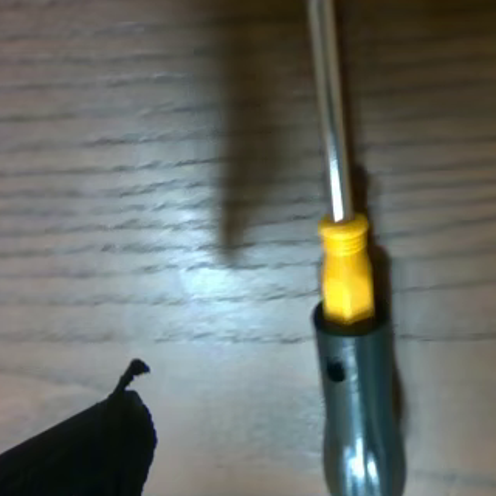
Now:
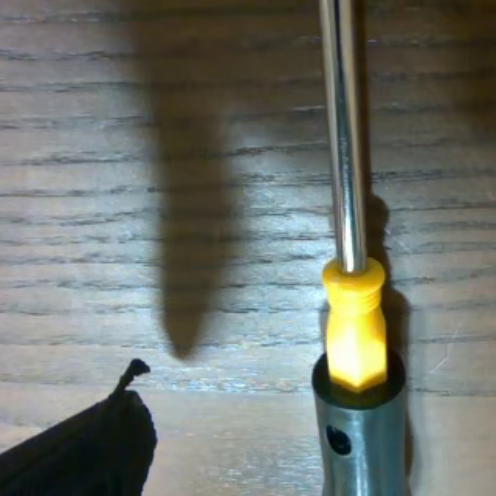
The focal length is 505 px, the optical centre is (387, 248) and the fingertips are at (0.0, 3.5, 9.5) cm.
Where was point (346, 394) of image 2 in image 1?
[340, 325]
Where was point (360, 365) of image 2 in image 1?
[350, 298]
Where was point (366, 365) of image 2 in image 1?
[355, 298]
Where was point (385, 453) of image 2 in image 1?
[374, 381]
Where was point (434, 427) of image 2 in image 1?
[418, 372]
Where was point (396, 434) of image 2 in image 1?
[383, 367]
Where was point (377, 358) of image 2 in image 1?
[364, 294]
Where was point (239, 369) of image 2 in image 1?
[250, 322]
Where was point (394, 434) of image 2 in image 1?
[382, 365]
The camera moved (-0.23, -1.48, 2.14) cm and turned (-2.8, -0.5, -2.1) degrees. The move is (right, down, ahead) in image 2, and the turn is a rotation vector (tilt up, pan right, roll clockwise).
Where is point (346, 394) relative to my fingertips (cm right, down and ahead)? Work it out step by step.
Match in image 1: (340, 325)
Lens distortion: small
Corrected for the turn = (340, 325) rotated by (2.8, 0.5, 2.1) degrees = (342, 298)
Disparity in y = 298 - 394 = -96 px
Pixels from centre = 298 - 248 = 50 px
Depth = (focal length * move down - pixels from centre * move ahead) / disparity = (505 * (-1.48) - 50 * 2.14) / (-96) = (-747.4 - 107) / (-96) = -854.4 / (-96) = 8.9 cm
Right of the camera = (x - centre x) * depth / focal length = (346 - 387) * 8.9 / 505 = -0.7 cm
Down from the camera = (y - centre y) * depth / focal length = (394 - 248) * 8.9 / 505 = 2.6 cm
Offset = (right, down, depth) - fingertips = (-0.7, 2.6, 8.9) - (0.0, 3.5, 9.5) = (-0.7, -0.9, -0.6) cm
Between the fingers? maybe
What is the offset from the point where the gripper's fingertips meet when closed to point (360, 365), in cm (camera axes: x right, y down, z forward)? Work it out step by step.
Match in image 1: (350, 298)
Lens distortion: small
Corrected for the turn = (350, 298) rotated by (2.8, 0.5, 2.1) degrees = (353, 272)
Disparity in y = 272 - 365 = -93 px
Pixels from centre = 272 - 248 = 24 px
Depth = (focal length * move down - pixels from centre * move ahead) / disparity = (505 * (-1.48) - 24 * 2.14) / (-93) = (-747.4 - 51.36) / (-93) = -798.76 / (-93) = 8.6 cm
Right of the camera = (x - centre x) * depth / focal length = (360 - 387) * 8.6 / 505 = -0.5 cm
Down from the camera = (y - centre y) * depth / focal length = (365 - 248) * 8.6 / 505 = 2.0 cm
Offset = (right, down, depth) - fingertips = (-0.5, 2.0, 8.6) - (0.0, 3.5, 9.5) = (-0.5, -1.5, -0.9) cm
Between the fingers? maybe
